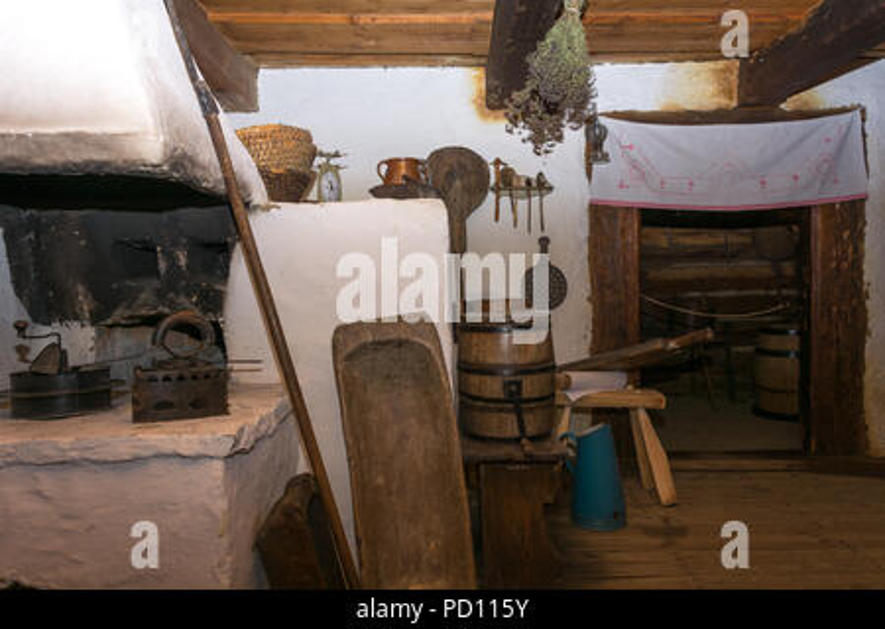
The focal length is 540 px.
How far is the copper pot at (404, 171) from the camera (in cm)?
308.2
